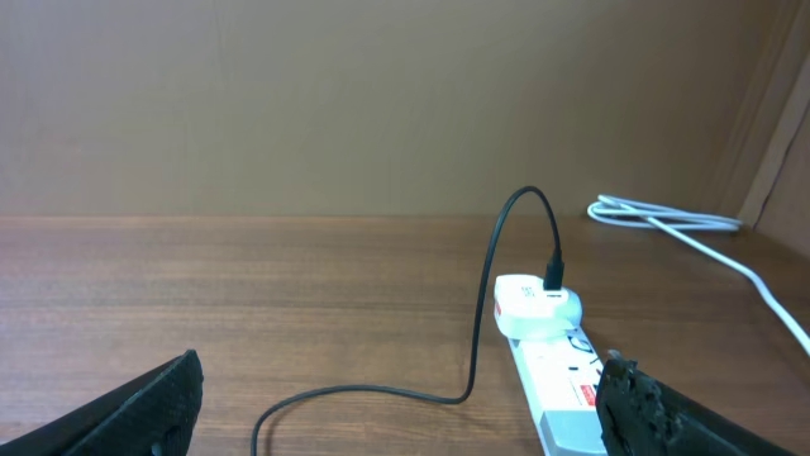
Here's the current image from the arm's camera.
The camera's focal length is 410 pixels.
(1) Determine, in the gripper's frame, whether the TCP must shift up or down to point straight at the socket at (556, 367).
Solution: Down
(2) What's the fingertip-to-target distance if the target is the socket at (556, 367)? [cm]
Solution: Approx. 26.6 centimetres
